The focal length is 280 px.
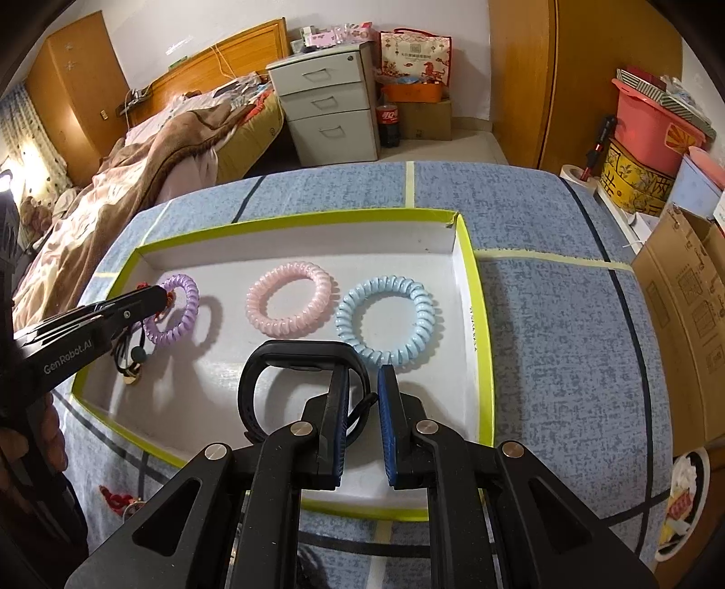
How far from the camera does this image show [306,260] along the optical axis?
185 millimetres

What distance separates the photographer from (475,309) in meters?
0.118

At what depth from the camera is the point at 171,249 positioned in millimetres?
195

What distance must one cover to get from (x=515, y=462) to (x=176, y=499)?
8.9cm

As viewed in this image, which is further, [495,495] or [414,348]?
[414,348]

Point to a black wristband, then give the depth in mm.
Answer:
(254, 376), 128 mm

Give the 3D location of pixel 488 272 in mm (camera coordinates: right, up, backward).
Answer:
(78, 20, -158)

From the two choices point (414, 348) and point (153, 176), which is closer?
point (414, 348)

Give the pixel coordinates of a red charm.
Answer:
(118,501)

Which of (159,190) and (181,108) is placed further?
(181,108)

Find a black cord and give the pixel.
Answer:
(129, 358)

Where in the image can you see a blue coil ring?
(385, 317)

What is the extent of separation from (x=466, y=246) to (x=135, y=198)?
788 millimetres

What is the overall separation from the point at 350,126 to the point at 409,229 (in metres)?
1.149

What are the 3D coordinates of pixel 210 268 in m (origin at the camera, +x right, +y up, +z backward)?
(-0.121, 0.029, -0.200)

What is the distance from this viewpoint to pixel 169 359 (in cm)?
15.9

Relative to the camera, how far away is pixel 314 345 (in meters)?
0.126

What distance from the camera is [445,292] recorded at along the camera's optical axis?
15.4 centimetres

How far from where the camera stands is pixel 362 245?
0.174 meters

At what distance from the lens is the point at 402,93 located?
41.04 inches

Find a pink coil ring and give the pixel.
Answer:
[290, 303]

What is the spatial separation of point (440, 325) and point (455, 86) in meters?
1.602
